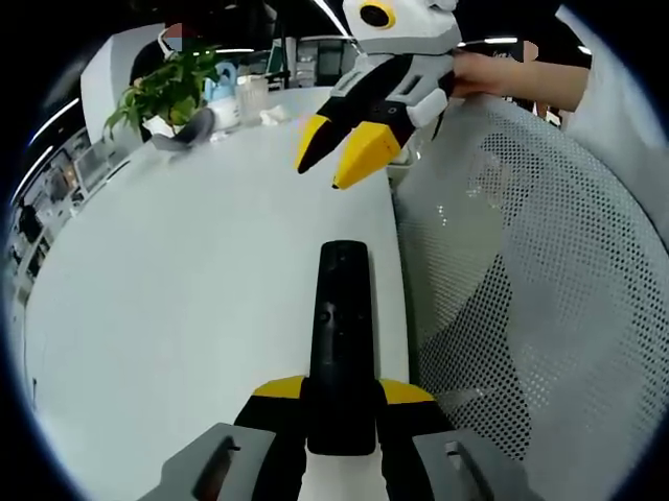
Give a pixel on a black remote, and its distance along the optical axis in millimetres.
<341, 334>, 119 mm

Give the pixel coordinates of a white tabletop.
<189, 282>

Camera-wise, the surface at <300, 240> or the surface at <186, 118>, which is closer?
Going with the surface at <300, 240>.

Distance of the surface at <329, 252> from the lens?
Maybe 156 mm.

